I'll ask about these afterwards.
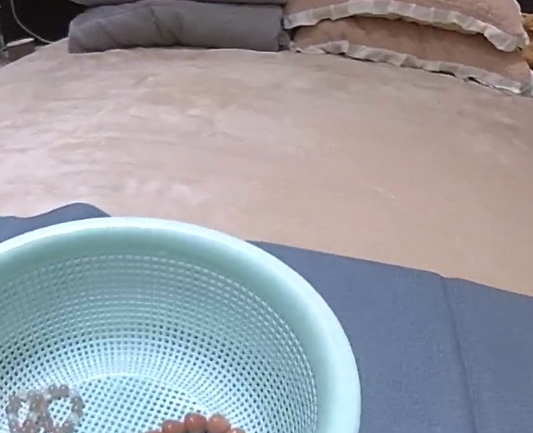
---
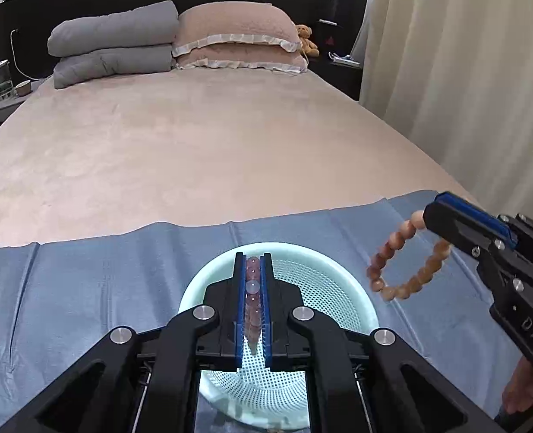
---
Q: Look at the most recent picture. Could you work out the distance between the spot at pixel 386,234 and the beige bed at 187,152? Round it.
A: Close to 45 centimeters.
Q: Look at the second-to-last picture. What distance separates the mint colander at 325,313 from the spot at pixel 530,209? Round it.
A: ~42 centimeters
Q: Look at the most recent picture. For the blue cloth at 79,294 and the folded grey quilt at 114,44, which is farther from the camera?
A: The folded grey quilt lies farther out.
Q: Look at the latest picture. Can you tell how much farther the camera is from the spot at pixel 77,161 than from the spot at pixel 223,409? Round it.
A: That's about 31 centimeters.
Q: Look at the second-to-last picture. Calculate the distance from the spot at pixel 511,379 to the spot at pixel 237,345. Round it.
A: Best guess: 18 centimeters.
